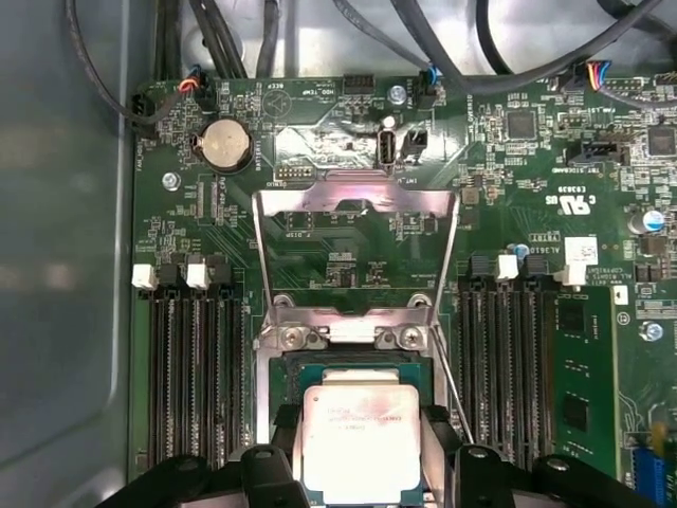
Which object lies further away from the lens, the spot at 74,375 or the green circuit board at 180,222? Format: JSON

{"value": "green circuit board at 180,222"}

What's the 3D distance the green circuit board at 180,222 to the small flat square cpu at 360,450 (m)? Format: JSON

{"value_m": 0.114}

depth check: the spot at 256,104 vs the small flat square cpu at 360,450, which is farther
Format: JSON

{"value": "spot at 256,104"}

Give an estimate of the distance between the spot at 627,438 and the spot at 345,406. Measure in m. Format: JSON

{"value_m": 0.115}

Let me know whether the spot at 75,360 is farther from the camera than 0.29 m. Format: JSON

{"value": false}

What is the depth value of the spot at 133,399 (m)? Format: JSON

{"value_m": 0.167}

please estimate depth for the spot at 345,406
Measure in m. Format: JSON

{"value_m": 0.153}

